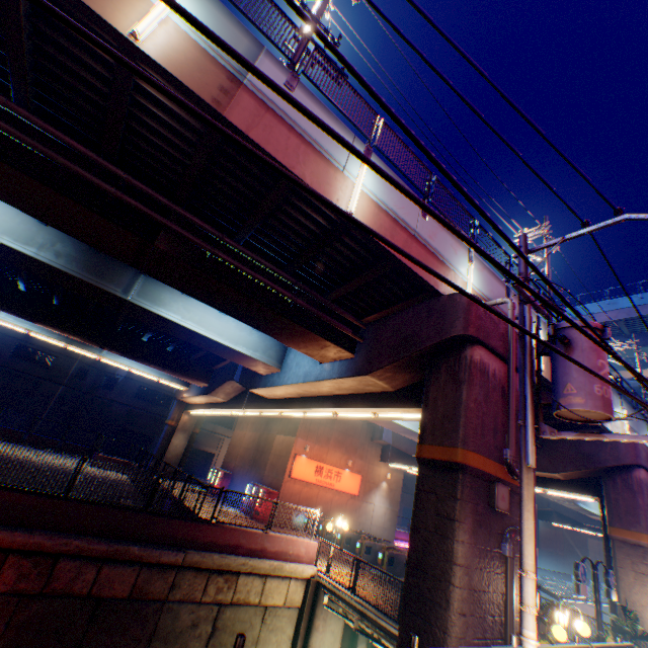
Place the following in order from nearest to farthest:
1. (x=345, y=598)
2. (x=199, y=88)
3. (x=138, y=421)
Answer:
(x=199, y=88) → (x=345, y=598) → (x=138, y=421)

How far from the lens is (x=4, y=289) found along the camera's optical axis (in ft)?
61.9

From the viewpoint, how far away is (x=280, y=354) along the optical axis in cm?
1608

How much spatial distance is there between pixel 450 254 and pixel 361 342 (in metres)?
4.13

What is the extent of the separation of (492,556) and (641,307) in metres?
35.7

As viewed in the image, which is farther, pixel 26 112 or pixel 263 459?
pixel 263 459

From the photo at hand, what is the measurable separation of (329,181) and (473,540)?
8.71 meters

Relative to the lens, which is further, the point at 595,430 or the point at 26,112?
the point at 595,430

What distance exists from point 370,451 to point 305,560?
47.8ft

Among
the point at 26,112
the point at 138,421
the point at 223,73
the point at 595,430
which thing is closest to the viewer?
the point at 223,73

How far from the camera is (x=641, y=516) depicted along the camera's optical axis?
14.4 m

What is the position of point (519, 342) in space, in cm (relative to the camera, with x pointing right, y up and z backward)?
(401, -38, -663)

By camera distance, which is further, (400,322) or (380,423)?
(380,423)

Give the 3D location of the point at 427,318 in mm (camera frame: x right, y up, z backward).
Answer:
(3078, 165, -9609)

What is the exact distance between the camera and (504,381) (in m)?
9.23

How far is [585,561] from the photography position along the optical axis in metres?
44.8

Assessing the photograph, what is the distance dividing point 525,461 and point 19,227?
52.4 ft

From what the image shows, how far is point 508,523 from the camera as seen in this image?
798cm

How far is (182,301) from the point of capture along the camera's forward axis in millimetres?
13805

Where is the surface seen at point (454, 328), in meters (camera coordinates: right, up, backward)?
(3.51, -0.12, -8.73)

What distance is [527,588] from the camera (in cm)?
484

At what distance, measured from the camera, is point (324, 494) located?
24.5 metres

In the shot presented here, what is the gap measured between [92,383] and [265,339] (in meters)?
35.2
